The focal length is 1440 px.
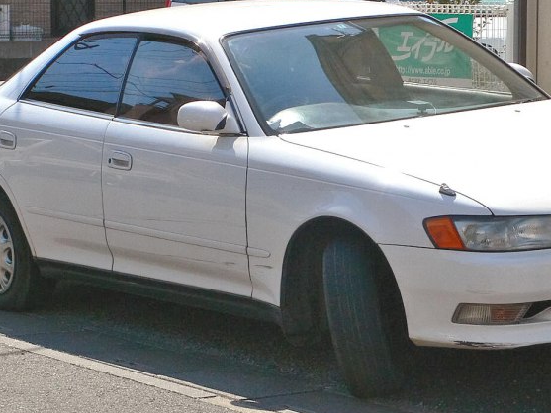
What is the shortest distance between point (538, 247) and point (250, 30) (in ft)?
6.58

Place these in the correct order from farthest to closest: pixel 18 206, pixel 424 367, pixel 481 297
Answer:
pixel 18 206 > pixel 424 367 > pixel 481 297

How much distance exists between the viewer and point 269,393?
5750mm

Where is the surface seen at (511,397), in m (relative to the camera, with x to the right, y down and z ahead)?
(0.91, 0.74, 5.52)

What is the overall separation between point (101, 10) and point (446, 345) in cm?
2099

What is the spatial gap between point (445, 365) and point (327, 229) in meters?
0.88

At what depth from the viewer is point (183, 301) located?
6367 millimetres

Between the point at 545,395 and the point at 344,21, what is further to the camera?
the point at 344,21

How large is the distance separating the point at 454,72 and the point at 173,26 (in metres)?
1.35

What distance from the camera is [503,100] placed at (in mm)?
6613

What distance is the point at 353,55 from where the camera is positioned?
6.45 m

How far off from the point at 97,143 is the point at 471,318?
2227 mm

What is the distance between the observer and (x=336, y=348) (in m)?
5.45

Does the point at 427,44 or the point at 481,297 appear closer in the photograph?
the point at 481,297

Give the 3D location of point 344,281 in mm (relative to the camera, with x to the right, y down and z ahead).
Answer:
(260, 280, 5389)

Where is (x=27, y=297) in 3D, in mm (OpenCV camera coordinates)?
(-1254, 463, 7346)

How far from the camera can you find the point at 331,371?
6.09 meters

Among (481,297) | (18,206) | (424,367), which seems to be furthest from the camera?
(18,206)

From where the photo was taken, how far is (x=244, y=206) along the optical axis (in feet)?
19.2

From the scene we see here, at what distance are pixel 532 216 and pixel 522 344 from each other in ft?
1.50

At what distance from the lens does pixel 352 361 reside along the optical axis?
17.7ft

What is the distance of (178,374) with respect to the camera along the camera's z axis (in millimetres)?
6086
